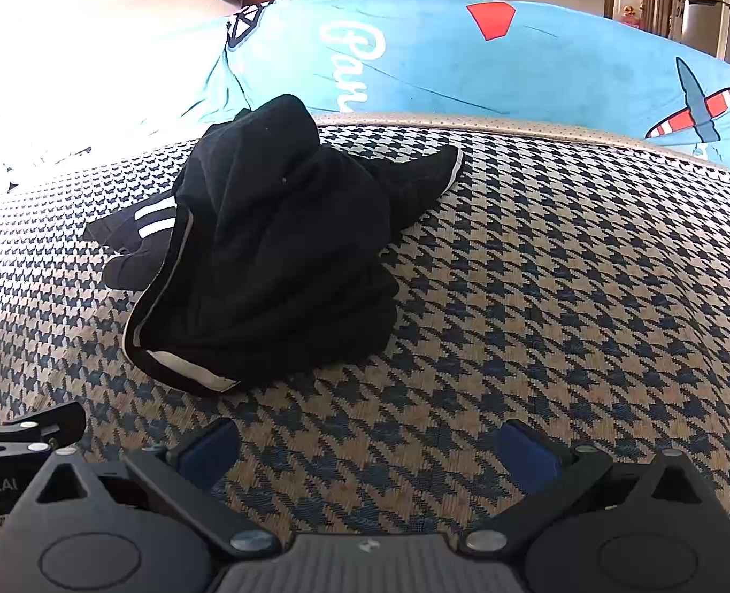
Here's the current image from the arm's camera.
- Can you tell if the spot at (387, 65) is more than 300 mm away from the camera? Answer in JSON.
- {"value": true}
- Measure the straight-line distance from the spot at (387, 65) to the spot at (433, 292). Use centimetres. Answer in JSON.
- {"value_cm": 33.9}
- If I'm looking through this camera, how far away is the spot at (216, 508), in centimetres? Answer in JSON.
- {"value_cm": 5.9}
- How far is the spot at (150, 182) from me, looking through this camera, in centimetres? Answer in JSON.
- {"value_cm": 40.8}
